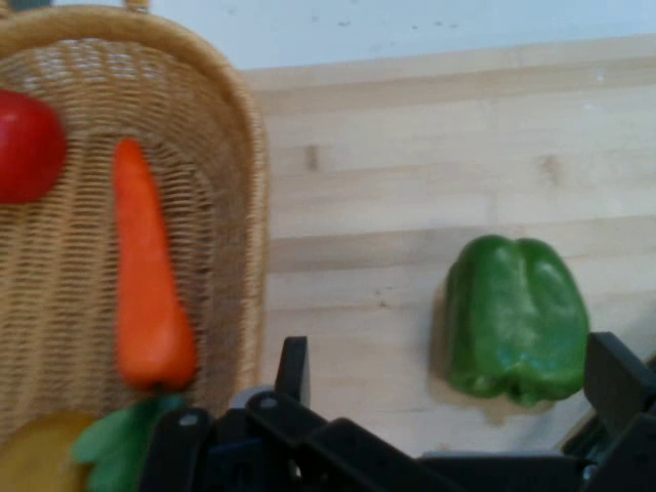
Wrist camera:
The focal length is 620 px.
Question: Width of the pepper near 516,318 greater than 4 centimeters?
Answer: yep

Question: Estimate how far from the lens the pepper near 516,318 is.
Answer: roughly 0.305 meters

